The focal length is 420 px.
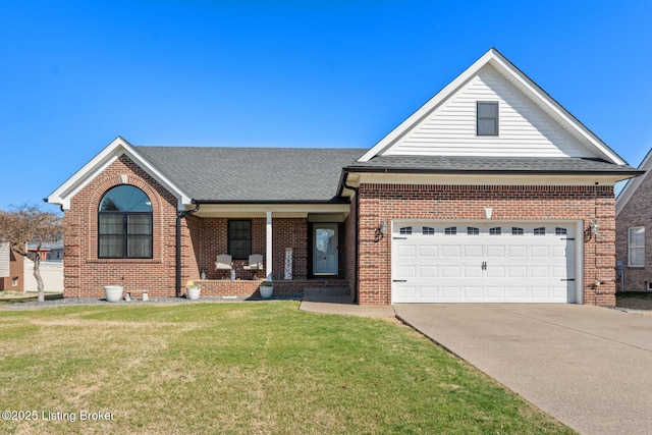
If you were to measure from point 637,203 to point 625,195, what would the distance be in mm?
652

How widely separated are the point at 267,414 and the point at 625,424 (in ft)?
11.0

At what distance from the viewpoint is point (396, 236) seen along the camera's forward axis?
11945mm

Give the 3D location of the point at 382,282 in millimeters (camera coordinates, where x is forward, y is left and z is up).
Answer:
(11648, -1555, -1793)

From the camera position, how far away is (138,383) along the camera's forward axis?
5.18 metres

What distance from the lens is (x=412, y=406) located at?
4320 millimetres

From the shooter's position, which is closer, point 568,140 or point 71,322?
point 71,322

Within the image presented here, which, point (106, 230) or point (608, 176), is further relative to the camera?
point (106, 230)

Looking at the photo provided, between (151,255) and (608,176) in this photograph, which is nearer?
(608,176)

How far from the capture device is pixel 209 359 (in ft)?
20.4

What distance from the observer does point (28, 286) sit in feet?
93.5

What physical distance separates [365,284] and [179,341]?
5.56 meters

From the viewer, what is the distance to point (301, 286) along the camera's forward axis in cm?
1569

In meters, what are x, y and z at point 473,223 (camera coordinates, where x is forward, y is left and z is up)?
(12.05, -4.19, -0.17)

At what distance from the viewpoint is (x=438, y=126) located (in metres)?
12.3

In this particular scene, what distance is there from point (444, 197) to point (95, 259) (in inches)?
470

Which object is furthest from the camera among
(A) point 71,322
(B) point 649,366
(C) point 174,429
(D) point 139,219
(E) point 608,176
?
(D) point 139,219

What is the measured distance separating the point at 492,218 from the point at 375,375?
313 inches

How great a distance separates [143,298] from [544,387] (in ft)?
42.6

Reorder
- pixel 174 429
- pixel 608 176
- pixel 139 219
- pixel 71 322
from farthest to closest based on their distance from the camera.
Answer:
pixel 139 219
pixel 608 176
pixel 71 322
pixel 174 429

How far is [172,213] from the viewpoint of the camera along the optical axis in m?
14.9

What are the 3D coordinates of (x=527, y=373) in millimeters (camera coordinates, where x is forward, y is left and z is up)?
(5449, -2589, -2006)

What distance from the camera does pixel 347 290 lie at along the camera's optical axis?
48.9 feet
